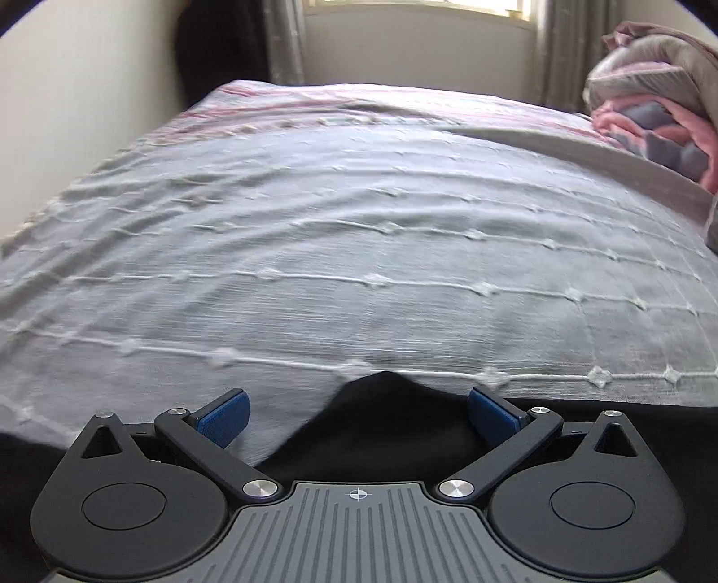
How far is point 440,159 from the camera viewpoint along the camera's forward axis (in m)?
0.391

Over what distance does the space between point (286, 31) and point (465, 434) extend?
80.95 inches

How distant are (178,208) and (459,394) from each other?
327mm

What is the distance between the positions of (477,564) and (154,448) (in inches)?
3.53

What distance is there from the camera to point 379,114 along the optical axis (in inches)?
23.29

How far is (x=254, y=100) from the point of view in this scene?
80.8 centimetres

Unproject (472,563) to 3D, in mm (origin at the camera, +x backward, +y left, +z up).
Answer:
(-41, -18, -41)

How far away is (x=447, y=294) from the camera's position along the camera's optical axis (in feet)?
0.680

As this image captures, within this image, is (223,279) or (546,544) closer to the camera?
(546,544)

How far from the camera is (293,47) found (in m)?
1.411

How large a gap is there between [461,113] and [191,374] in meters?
0.746

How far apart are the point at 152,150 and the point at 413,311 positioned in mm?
634

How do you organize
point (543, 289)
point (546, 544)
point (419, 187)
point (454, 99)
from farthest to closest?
point (454, 99) > point (419, 187) > point (543, 289) > point (546, 544)

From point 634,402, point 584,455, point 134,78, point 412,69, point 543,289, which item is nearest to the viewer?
point 584,455

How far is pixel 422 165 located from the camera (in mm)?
370

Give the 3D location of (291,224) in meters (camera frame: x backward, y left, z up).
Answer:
(-0.270, 0.058, 0.072)

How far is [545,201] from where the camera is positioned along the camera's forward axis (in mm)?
313

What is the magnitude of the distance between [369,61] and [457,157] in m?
1.819

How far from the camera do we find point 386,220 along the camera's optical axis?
272 millimetres

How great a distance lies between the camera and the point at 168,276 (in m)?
0.225

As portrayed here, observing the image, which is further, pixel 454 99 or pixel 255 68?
pixel 255 68

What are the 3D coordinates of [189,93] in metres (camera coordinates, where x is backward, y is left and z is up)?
(-1.421, 0.969, 1.228)

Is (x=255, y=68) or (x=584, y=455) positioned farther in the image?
(x=255, y=68)
